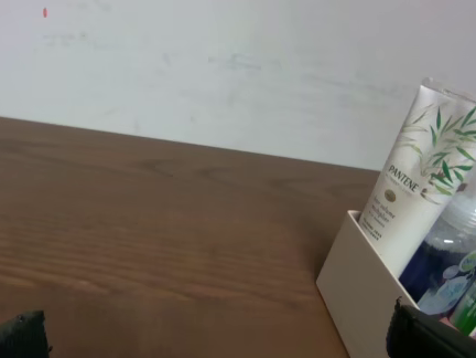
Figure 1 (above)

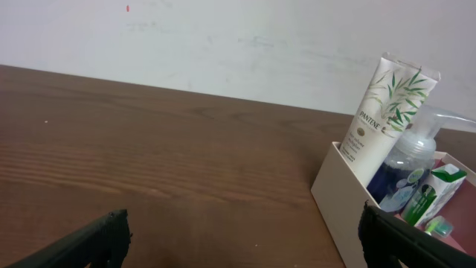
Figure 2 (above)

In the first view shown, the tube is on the right.
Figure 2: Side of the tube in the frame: right.
